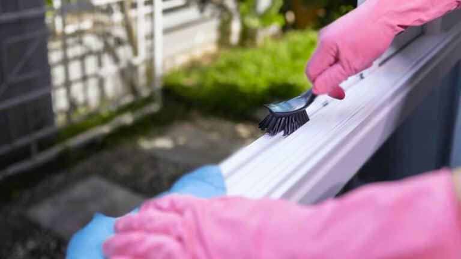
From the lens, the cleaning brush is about 1.39 m away.
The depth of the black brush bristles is 1.38 m.
